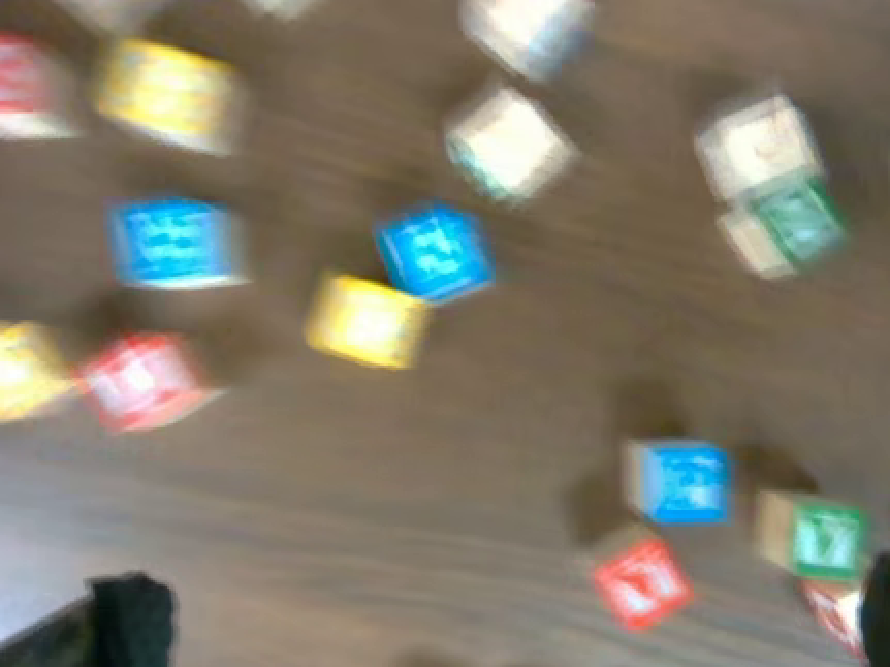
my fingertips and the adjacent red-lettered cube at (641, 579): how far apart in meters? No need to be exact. roughly 0.20 metres
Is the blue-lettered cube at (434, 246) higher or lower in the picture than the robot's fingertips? In the picture, the blue-lettered cube at (434, 246) appears higher than the robot's fingertips.
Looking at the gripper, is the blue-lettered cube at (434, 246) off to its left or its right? For the blue-lettered cube at (434, 246), it's left.
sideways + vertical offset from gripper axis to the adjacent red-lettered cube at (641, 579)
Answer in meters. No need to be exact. Shift 0.06 metres right and 0.13 metres down.
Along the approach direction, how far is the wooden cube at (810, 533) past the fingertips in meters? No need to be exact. 0.15 metres ahead.
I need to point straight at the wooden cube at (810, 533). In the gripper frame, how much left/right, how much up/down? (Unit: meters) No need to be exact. It's 0.13 metres right and 0.11 metres down in the gripper's frame.
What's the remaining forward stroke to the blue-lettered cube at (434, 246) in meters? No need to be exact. Around 0.19 metres forward.
